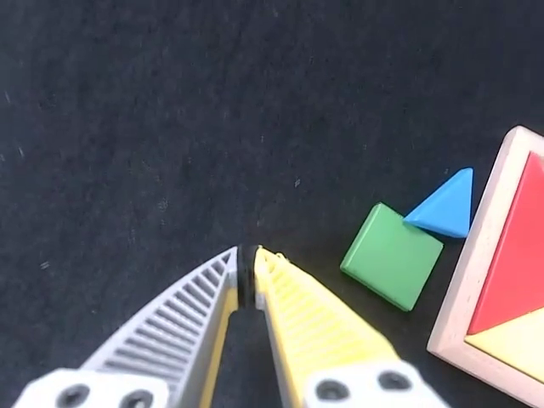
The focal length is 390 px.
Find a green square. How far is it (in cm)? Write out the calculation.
Pixel: (392, 257)
Opposite edges: (358, 234), (427, 278)
Size in pixels = sqrt((427 - 358)^2 + (278 - 234)^2) = 82 px
Real size ≈ 3.5 cm
Depth = focal length * real size / size in pixels = 390 * 3.5 / 82 = 16.6 cm
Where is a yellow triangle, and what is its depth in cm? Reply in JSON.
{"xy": [514, 342], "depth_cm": 17.2}
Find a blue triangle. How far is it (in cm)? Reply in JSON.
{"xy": [443, 214], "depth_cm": 18.0}
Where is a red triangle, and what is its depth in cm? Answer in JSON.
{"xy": [512, 292], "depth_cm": 17.4}
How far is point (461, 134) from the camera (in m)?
0.198
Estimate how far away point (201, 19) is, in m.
0.197
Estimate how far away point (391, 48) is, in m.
0.205
